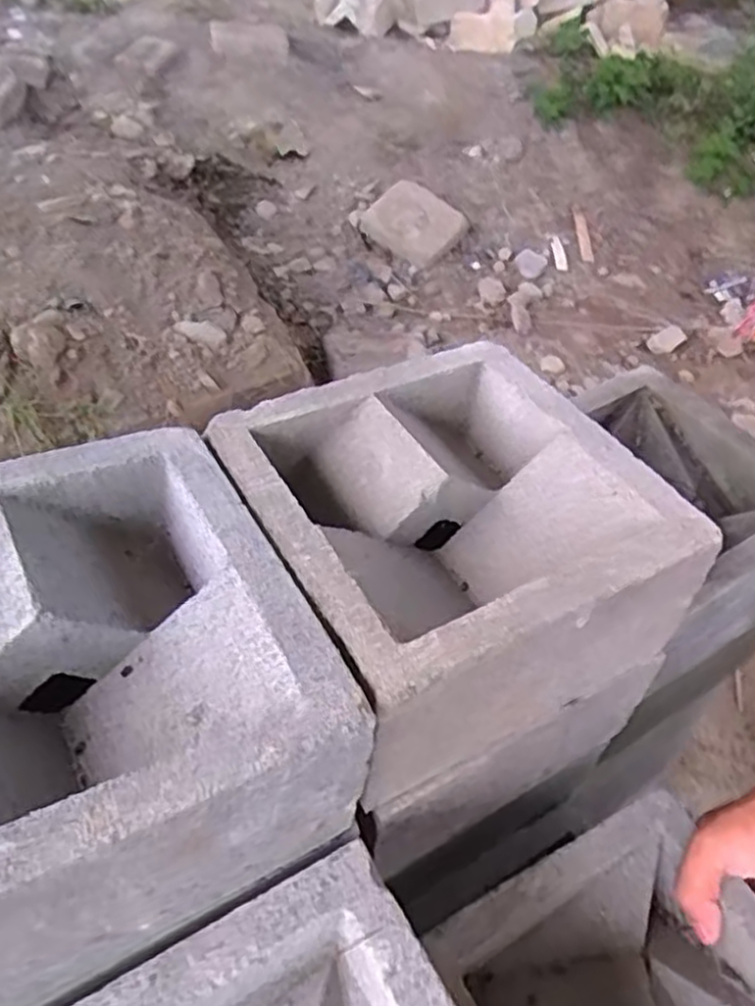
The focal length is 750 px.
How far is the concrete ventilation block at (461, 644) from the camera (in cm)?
42.4
